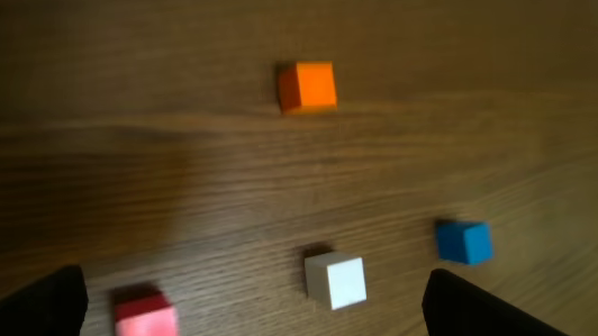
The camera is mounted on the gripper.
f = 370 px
If the image were rotated 180 degrees, which side would the blue cube at column 462, row 237 be on, right or left? Answer: left
A graduated filter darkens the photo progressively toward its top edge. Which of the white cube at column 334, row 269 or the orange cube at column 307, row 87 gets darkened more? Answer: the orange cube
Suppose this photo were printed on window glass so it reads correctly from indoors. Seen from outdoors, is the blue cube at column 462, row 237 to the left or right of the orange cube at column 307, row 87? Answer: left
If the gripper pulled the white cube at column 334, row 269 sideways toward itself, which way would the white cube at column 334, row 269 slide, left or right, from the camera's view? Answer: left
